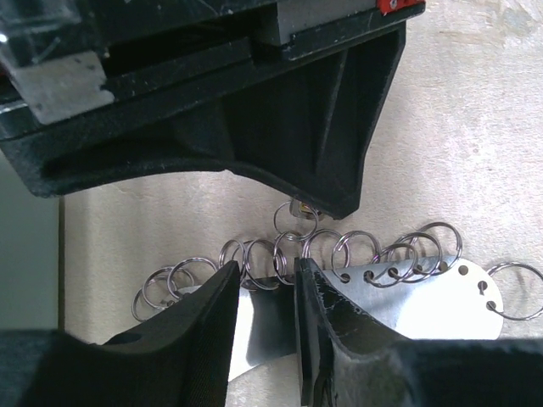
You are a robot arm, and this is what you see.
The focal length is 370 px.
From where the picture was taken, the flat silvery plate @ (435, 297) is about 5.9 inches away.
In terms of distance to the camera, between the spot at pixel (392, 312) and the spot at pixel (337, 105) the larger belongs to the spot at pixel (392, 312).
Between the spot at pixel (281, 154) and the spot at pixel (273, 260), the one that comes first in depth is the spot at pixel (281, 154).
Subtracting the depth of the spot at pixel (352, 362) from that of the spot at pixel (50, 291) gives 5.2 inches.
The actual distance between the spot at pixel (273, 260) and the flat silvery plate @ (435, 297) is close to 2.8 inches.
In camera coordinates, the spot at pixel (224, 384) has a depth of 4.0 inches.
